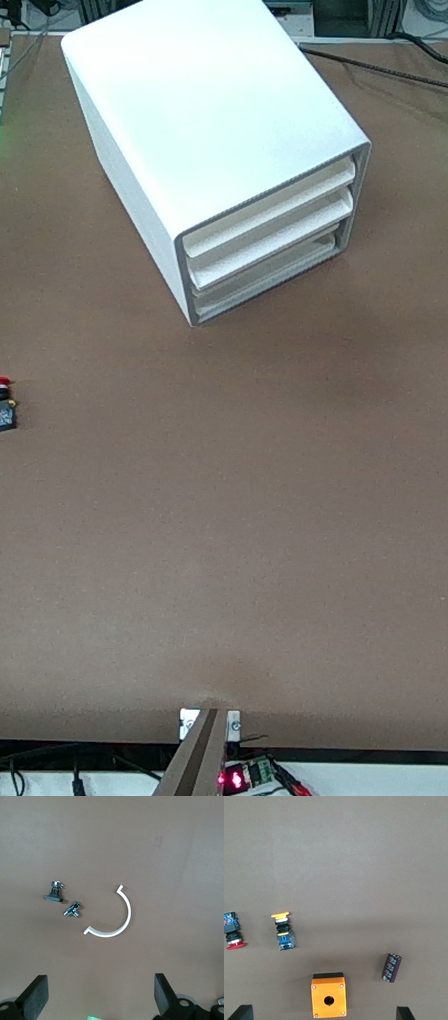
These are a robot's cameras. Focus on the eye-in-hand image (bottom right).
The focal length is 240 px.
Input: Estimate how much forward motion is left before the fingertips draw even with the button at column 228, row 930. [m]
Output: About 0.358 m, forward only.
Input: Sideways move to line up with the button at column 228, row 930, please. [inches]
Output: Approximately 9.0 in left.
